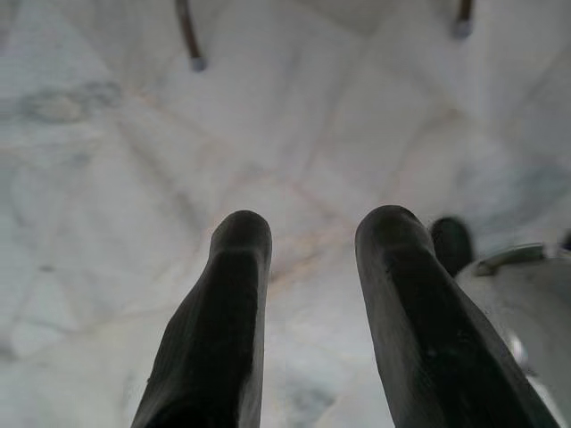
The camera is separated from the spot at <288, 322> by 65.2 cm.
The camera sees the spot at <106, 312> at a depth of 75.7 cm.
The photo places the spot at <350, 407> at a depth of 63.8 cm.
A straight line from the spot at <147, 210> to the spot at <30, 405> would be 54.1 cm long.
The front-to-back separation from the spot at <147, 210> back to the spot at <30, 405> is 12.0 cm.
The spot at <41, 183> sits 78.7 cm from the camera.
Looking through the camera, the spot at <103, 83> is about 72.1 cm away.
